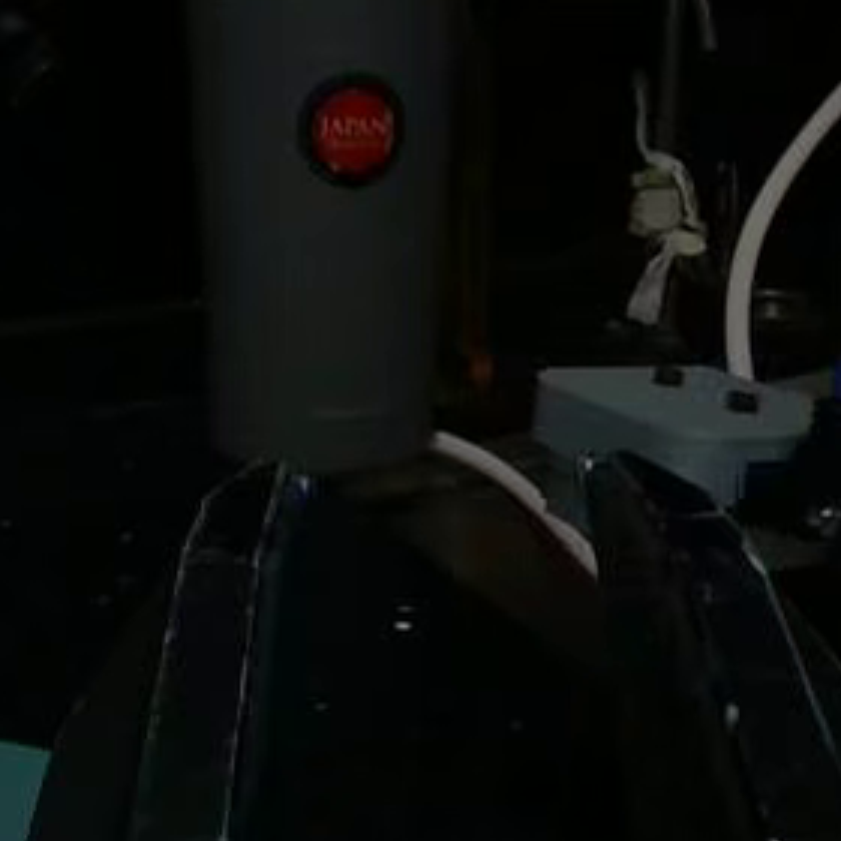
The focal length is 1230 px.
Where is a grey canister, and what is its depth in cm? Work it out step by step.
Pixel: (316, 28)
Edges: (202, 199), (443, 199)
Span in pixels = 443 − 202 = 241 px
Actual span ≈ 11.0 cm
Distance = focal length × actual span / span in pixels = 1230 × 11.0 / 241 = 56.1 cm
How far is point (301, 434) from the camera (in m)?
0.565
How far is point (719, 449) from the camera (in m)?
0.233
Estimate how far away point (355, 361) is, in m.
0.562
